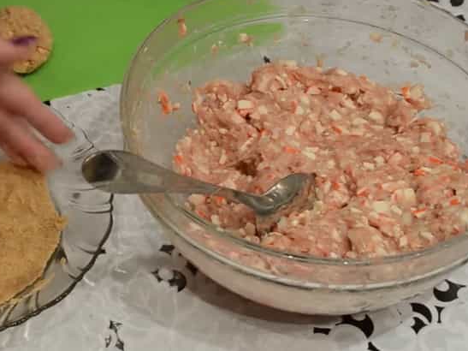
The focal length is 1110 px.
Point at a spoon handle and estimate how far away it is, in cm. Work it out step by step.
Pixel: (142, 177)
Edge pixels: (84, 167), (231, 194)
Span in pixels = sqrt((231 - 84)^2 + (194 - 167)^2) = 149 px
Real span: about 11.2 cm
Distance from the camera = focal length * real span / span in pixels = 1110 * 11.2 / 149 = 83.4 cm
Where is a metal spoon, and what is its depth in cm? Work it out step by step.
Pixel: (172, 182)
Edge pixels: (81, 169), (312, 199)
Span in pixels = sqrt((312 - 81)^2 + (199 - 169)^2) = 233 px
Real span: about 17.5 cm
Distance from the camera = focal length * real span / span in pixels = 1110 * 17.5 / 233 = 83.4 cm
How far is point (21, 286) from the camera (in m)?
0.886
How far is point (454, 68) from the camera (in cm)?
97.9
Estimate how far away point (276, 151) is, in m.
0.915
